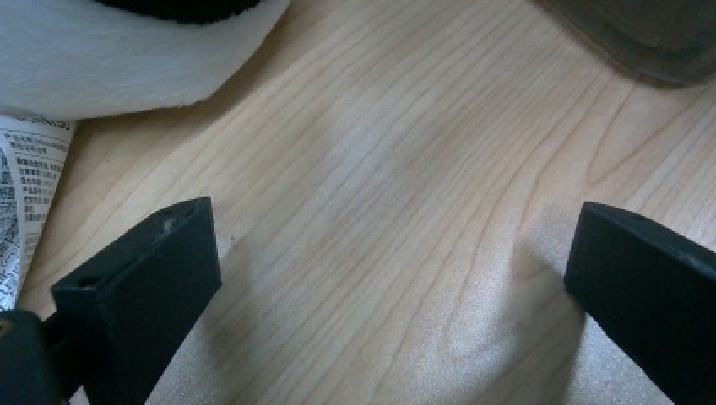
Depth estimate for the printed paper tag at (24, 188), please. Measure in millimeters. 92 millimeters
What's the camera's distance to pixel (443, 43)? Measure in millimeters. 133 millimeters
What depth does the camera see pixel (395, 228) at? Measure in millimeters. 103 millimeters
If I'm looking through this camera, how far away is pixel (507, 95)? Measure in millimeters. 123 millimeters
Where along the depth axis is pixel (63, 166), counting from the camera? Measure in millimeters. 105 millimeters
Can you tell how far pixel (620, 93) is from the camera? Measure in millimeters. 123 millimeters
Camera-to-pixel (456, 279) range? Measure in millimeters. 97 millimeters
